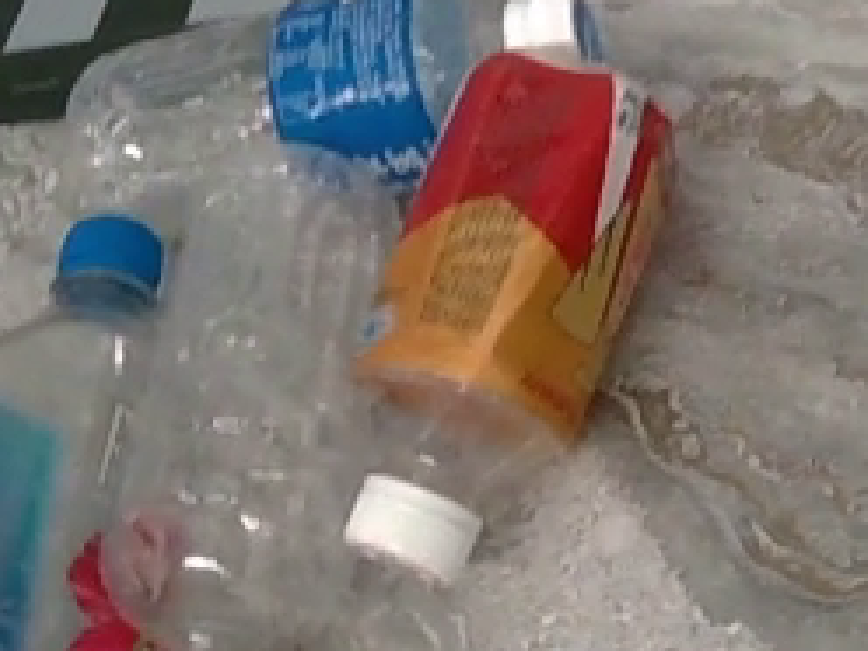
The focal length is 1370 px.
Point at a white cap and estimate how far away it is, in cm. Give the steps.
Location: (400, 526)
Opposite edges: (354, 505), (471, 550)
Apparent size = sqrt((471 - 354)^2 + (550 - 505)^2) = 125 px
True size: about 3.0 cm
Distance from the camera = focal length * true size / apparent size = 1370 * 3.0 / 125 = 32.9 cm
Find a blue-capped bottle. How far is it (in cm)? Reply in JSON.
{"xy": [43, 432], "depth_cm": 36.4}
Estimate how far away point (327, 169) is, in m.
0.37
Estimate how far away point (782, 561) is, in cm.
32.3
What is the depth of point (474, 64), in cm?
38.7
